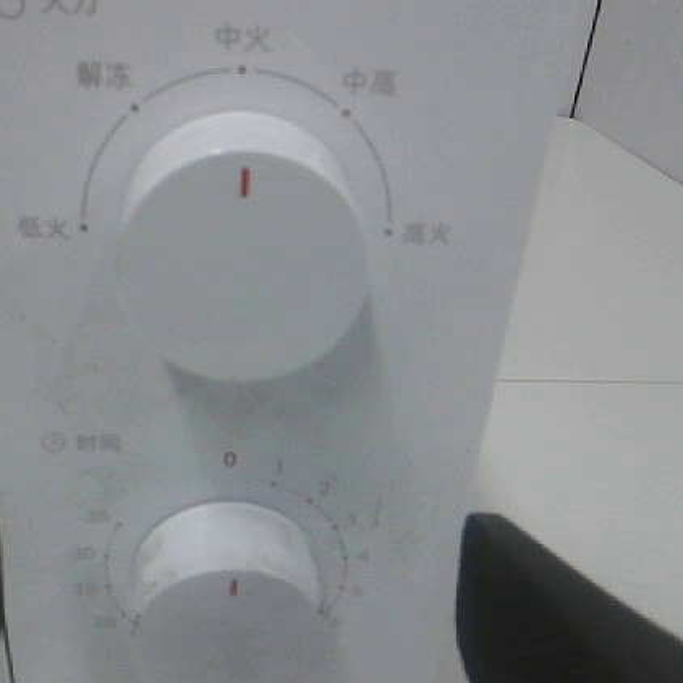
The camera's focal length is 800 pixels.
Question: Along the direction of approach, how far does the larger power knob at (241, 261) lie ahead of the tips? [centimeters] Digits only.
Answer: 1.4

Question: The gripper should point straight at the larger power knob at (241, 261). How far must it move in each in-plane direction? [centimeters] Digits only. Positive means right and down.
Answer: [0.1, -4.3]

